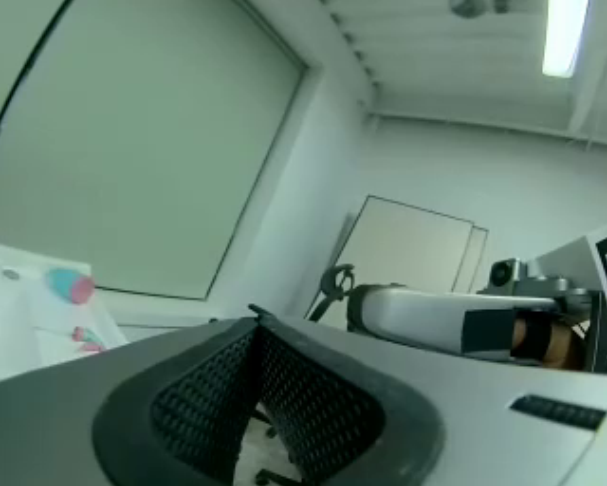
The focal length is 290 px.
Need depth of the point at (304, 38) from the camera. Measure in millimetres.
Around 1822 mm.
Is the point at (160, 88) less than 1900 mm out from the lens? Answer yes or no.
Yes.
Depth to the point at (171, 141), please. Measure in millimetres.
Around 1545 mm.
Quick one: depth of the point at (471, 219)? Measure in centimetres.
Around 234.8 cm.
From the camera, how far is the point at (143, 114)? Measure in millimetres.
Around 1339 mm.
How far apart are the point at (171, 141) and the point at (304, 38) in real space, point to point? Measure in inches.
Around 50.7 in.
